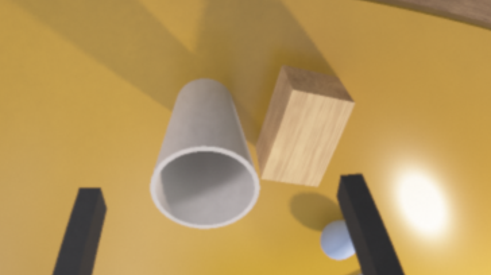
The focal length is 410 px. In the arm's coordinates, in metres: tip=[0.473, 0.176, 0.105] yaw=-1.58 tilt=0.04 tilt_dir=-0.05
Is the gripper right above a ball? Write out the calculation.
Ball: at (336, 240)
Spot straight below the gripper: (212, 26)
Gap right in the picture ~ 0.115 m
Gap up in the picture ~ -0.219 m
Picture right, in the arm's axes = (cos(yaw), sin(yaw)) = (cos(-1.58), sin(-1.58)) = (-0.009, -1.000)
Picture up, in the arm's axes = (-sin(yaw), cos(yaw)) = (1.000, -0.009)
Move = gap right * picture right + gap up * picture up = 0.115 * (-0.009, -1.000) + (-0.219) * (1.000, -0.009) = (-0.220, -0.113) m
Goal = tip + move = (0.473, 0.176) + (-0.220, -0.113) = (0.253, 0.063) m
Length of the move = sqrt((-0.220)**2 + (-0.113)**2) = 0.247 m
Lined up (within 0.02 m)? 0.247 >= 0.02, so no
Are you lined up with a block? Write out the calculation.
Block: at (302, 126)
Spot straight below the gripper: (212, 26)
Gap right in the picture ~ 0.066 m
Gap up in the picture ~ -0.067 m
Picture right, in the arm's axes = (cos(yaw), sin(yaw)) = (cos(-1.58), sin(-1.58)) = (-0.009, -1.000)
Picture up, in the arm's axes = (-sin(yaw), cos(yaw)) = (1.000, -0.009)
Move = gap right * picture right + gap up * picture up = 0.066 * (-0.009, -1.000) + (-0.067) * (1.000, -0.009) = (-0.068, -0.065) m
Goal = tip + move = (0.473, 0.176) + (-0.068, -0.065) = (0.405, 0.111) m
Length of the move = sqrt((-0.068)**2 + (-0.065)**2) = 0.094 m
Lined up (within 0.02 m)? 0.094 >= 0.02, so no
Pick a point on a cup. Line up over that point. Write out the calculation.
Cup: at (204, 174)
Spot straight below the gripper: (212, 26)
Gap right in the picture ~ -0.012 m
Gap up in the picture ~ -0.095 m
Picture right, in the arm's axes = (cos(yaw), sin(yaw)) = (cos(-1.58), sin(-1.58)) = (-0.009, -1.000)
Picture up, in the arm's axes = (-sin(yaw), cos(yaw)) = (1.000, -0.009)
Move = gap right * picture right + gap up * picture up = -0.012 * (-0.009, -1.000) + (-0.095) * (1.000, -0.009) = (-0.095, 0.013) m
Goal = tip + move = (0.473, 0.176) + (-0.095, 0.013) = (0.378, 0.189) m
Length of the move = sqrt((-0.095)**2 + 0.013**2) = 0.096 m
Lined up already (within 0.02 m)? 0.096 >= 0.02, so no
